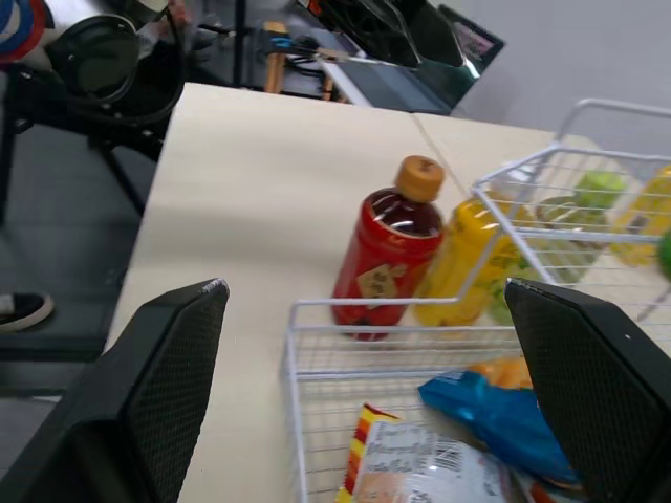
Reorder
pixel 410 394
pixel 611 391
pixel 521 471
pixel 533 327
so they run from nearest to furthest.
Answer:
1. pixel 611 391
2. pixel 533 327
3. pixel 521 471
4. pixel 410 394

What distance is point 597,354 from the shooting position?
0.068 metres

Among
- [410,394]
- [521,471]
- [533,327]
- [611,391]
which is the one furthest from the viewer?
[410,394]

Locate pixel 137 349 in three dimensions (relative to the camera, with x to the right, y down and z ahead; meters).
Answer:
(-0.032, 0.015, 0.065)

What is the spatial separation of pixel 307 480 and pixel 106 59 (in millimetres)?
327

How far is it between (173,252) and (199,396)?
12.56 inches

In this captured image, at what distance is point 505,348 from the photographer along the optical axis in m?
0.353

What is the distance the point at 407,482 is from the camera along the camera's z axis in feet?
0.724

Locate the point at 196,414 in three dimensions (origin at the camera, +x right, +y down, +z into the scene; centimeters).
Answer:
(-2.7, 3.1, 8.0)

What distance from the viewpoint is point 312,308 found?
0.357 meters

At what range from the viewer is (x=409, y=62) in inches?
10.99

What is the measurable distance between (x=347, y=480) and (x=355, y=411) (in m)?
0.062

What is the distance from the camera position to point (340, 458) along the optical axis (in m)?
0.261

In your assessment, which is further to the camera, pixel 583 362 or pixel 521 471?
pixel 521 471

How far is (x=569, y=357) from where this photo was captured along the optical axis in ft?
0.249

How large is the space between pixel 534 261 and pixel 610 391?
12.1 cm

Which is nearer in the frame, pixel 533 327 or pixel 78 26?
pixel 533 327

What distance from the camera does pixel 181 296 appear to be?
0.081 metres

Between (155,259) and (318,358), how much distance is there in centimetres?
17.3

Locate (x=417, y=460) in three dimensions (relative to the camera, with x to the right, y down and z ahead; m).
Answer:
(0.047, 0.117, 0.232)

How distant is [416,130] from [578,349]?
668 millimetres

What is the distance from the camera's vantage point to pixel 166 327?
70mm

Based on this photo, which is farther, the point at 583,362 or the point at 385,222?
the point at 385,222
